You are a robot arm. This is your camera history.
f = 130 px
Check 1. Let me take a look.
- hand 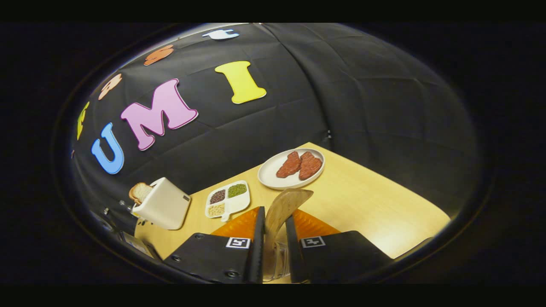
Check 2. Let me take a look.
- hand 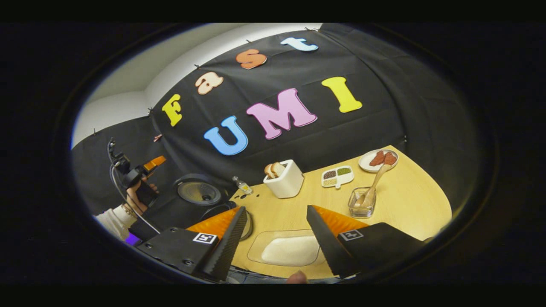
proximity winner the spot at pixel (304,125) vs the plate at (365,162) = plate at (365,162)
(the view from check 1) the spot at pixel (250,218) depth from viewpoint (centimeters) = 11.5
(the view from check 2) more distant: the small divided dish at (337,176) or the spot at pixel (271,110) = spot at pixel (271,110)
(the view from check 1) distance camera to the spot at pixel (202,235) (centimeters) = 6.6
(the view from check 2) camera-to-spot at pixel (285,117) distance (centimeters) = 68.8
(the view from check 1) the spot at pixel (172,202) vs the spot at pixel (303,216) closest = spot at pixel (303,216)
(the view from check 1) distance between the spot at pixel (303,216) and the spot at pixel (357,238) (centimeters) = 6.5
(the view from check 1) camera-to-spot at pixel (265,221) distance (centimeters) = 11.1
